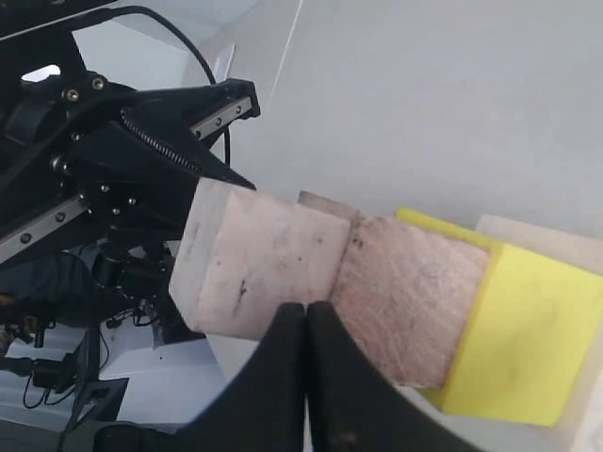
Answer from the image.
Question: How far does the camera sit from the small cube near <253, 268>?
Answer: 12.9 cm, roughly.

Question: Seen from the camera, which is farther off, the spot at pixel <454, 256> or the spot at pixel <398, 199>?
Answer: The spot at pixel <398, 199>, it's more distant.

Question: Guess how far the spot at pixel <65, 161> is from the lens.
Answer: 18.2 cm, roughly.

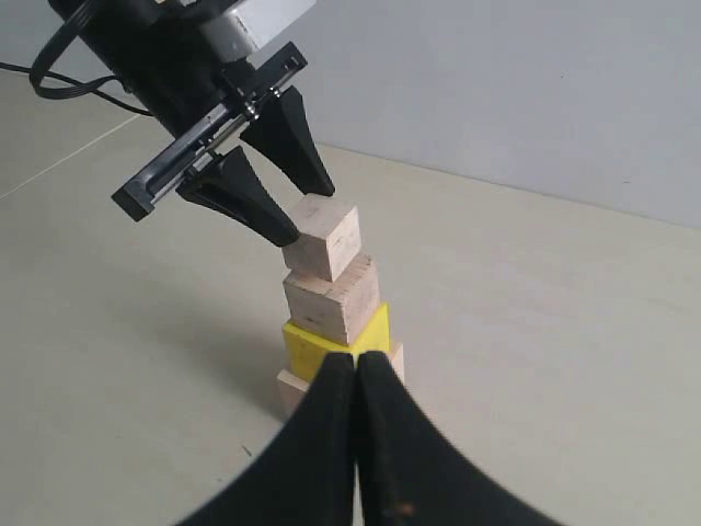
Question: How far does the camera sit from the spot at pixel <537, 363>?
Answer: 53.4 cm, roughly.

Question: Seen from the camera, which is farther off, the tower near <330, 318> or the spot at pixel <524, 57>?
Answer: The spot at pixel <524, 57>, it's more distant.

Question: Guess how far the spot at pixel <654, 236> is from the lens.
Answer: 65.5 cm, roughly.

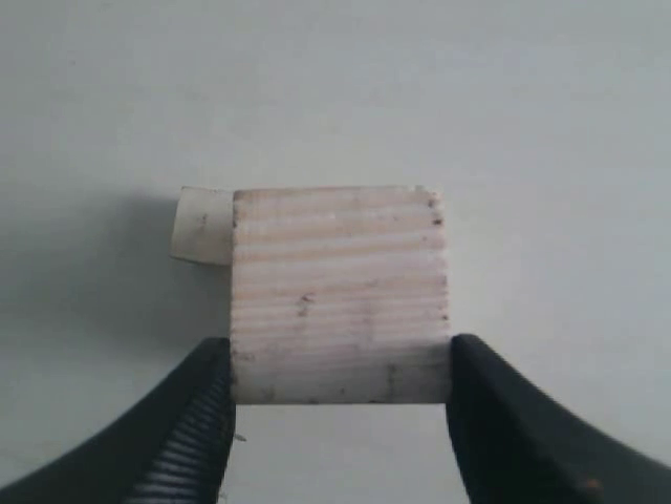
Question: How far does the camera sit from the medium cube near <336, 295>?
Answer: 11.0 cm, roughly.

Question: Seen from the camera, which is farther off, the spot at pixel <637, 404> or the spot at pixel <355, 332>?
Answer: The spot at pixel <637, 404>, it's more distant.

Question: Guess how far the spot at pixel <632, 266> is from the lens.
Answer: 29.9 cm, roughly.

